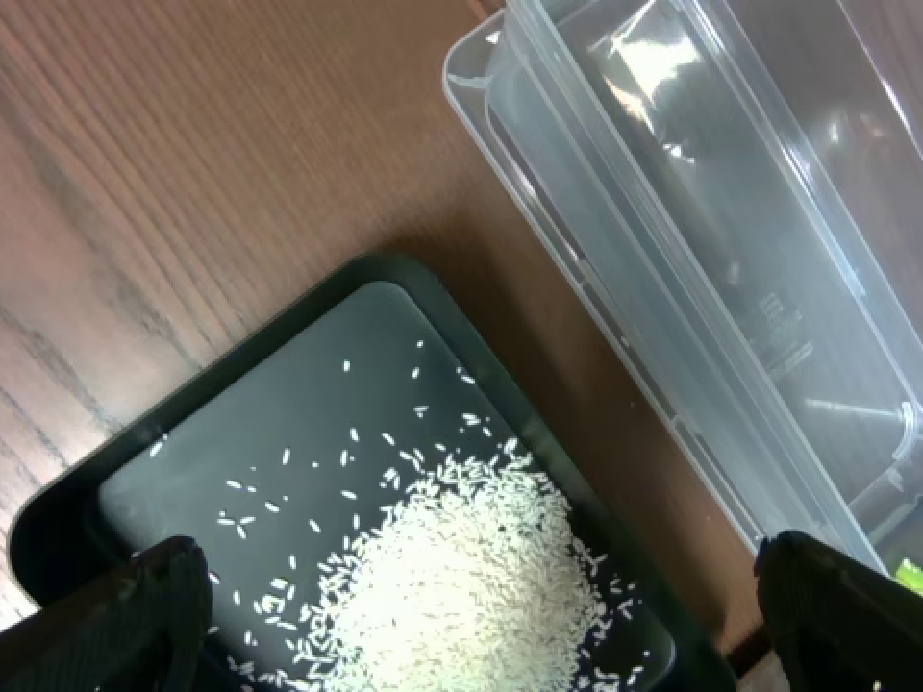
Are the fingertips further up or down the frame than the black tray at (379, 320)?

The fingertips are further down in the frame.

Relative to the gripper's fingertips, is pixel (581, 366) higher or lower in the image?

In the image, pixel (581, 366) appears higher than the gripper's fingertips.

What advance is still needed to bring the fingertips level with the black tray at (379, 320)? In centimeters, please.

It's 18.4 centimeters.

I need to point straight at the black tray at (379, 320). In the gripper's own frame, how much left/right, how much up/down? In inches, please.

Shift 1.7 inches left and 1.5 inches down.

